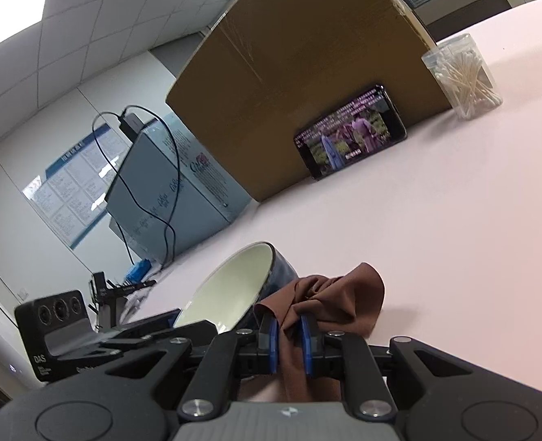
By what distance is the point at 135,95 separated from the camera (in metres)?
3.23

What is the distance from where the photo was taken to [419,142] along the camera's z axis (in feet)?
1.03

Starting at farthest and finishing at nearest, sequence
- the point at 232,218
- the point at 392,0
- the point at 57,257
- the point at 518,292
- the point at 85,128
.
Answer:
the point at 85,128, the point at 57,257, the point at 232,218, the point at 392,0, the point at 518,292

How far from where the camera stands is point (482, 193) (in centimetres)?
17.8

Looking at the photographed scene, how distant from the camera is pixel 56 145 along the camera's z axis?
254.4 cm

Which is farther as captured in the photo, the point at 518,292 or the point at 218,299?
the point at 218,299

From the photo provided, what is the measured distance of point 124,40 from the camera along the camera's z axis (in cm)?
281.2

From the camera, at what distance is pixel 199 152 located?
2.241ft

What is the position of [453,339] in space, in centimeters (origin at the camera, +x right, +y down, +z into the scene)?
(8.8, 5.6, 11.9)

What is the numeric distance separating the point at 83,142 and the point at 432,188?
3410 mm

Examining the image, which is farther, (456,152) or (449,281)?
(456,152)

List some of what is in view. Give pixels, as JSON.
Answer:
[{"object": "brown cloth", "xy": [327, 295]}]

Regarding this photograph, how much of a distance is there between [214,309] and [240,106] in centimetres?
36.3

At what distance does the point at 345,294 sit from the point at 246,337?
5.6cm

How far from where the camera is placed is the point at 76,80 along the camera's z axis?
8.785ft

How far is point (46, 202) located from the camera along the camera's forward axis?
7.829 feet

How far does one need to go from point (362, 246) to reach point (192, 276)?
422 millimetres

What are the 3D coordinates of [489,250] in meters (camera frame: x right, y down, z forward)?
(0.124, 0.015, 0.140)
